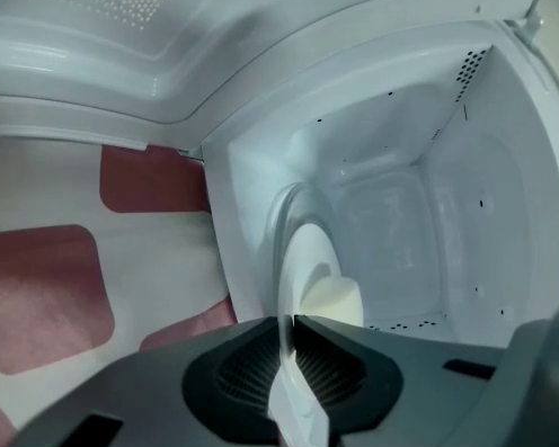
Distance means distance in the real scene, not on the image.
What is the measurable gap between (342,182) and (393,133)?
133 mm

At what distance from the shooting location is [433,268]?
22.4 cm

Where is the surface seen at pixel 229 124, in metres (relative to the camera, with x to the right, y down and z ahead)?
(-0.034, -0.067, 0.104)

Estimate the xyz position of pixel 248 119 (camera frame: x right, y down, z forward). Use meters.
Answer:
(-0.020, -0.066, 0.099)

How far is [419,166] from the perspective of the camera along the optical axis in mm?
223

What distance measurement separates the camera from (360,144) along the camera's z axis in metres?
0.187

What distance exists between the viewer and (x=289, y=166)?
170 mm

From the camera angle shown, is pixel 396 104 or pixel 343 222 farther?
pixel 343 222

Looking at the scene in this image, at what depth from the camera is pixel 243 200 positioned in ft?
0.370

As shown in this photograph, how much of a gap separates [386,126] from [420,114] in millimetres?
38

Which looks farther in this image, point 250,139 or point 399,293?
point 399,293

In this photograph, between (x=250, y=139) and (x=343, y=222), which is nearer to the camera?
(x=250, y=139)

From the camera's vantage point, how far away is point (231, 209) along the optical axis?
0.358ft

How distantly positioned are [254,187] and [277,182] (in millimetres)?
33

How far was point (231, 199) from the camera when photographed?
10.9 cm

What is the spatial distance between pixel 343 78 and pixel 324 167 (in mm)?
157

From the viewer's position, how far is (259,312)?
0.374ft

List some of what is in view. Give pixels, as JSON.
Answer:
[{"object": "plate", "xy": [303, 258]}]
